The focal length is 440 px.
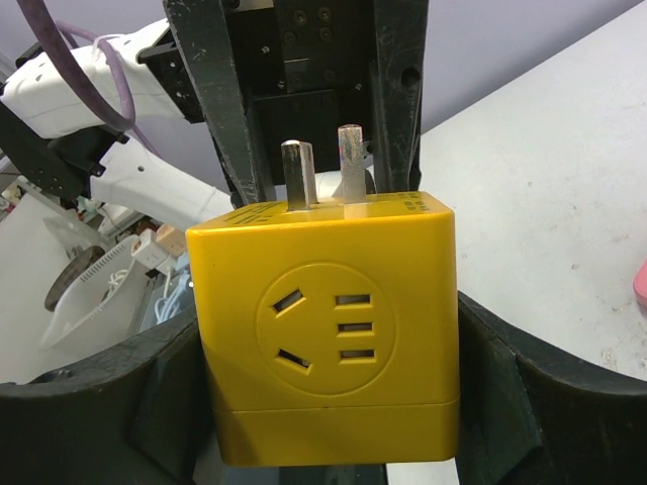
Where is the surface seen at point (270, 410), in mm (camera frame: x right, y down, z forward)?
(-12, 38, 99)

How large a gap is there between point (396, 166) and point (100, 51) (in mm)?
290

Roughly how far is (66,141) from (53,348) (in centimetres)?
102.7

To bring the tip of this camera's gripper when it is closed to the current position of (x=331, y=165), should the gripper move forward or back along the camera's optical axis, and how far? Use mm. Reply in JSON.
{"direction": "forward", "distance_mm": 68}

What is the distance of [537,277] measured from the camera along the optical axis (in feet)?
1.451

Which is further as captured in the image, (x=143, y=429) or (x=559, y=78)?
(x=559, y=78)

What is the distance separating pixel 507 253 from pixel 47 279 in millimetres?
2655

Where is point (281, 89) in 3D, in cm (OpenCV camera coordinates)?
(-1.8, -6.5, 18.8)

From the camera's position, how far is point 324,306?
0.093m

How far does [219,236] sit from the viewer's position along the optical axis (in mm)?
94

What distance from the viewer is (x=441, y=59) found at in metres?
0.674

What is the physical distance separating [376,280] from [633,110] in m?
0.556

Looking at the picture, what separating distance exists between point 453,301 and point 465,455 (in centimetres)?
4.5

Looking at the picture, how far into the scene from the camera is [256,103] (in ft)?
0.609

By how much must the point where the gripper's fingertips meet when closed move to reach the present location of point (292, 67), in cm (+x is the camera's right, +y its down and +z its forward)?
(-1.9, -9.0, 3.3)

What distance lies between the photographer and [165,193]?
475 millimetres

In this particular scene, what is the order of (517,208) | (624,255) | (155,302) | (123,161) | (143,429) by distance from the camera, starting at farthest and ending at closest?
(155,302)
(517,208)
(123,161)
(624,255)
(143,429)

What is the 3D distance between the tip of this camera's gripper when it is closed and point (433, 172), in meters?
0.544

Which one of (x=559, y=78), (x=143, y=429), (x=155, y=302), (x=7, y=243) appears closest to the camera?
(x=143, y=429)

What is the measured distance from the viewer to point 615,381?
6.7 centimetres

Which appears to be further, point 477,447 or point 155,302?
point 155,302

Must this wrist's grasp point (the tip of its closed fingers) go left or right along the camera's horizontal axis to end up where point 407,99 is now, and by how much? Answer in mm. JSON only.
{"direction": "right", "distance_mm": 27}

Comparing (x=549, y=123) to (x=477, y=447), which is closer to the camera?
(x=477, y=447)

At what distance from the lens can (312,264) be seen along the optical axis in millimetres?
93

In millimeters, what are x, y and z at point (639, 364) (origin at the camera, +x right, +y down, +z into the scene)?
(256, 99, 337)

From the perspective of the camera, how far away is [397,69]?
6.63 inches
